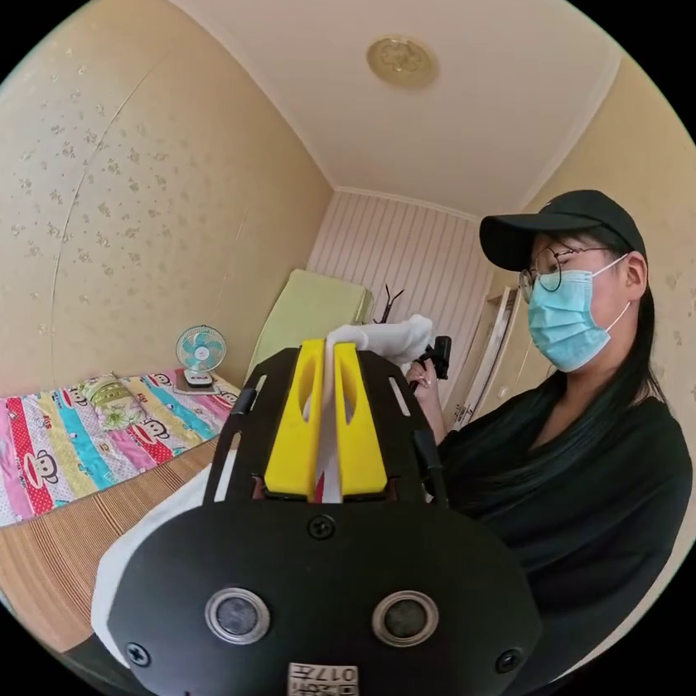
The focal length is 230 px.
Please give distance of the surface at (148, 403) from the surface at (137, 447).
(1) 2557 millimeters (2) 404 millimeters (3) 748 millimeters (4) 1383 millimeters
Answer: 2
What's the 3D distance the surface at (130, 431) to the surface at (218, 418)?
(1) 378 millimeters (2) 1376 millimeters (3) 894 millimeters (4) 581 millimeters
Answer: 4
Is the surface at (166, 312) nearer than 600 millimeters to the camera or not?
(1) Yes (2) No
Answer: 2
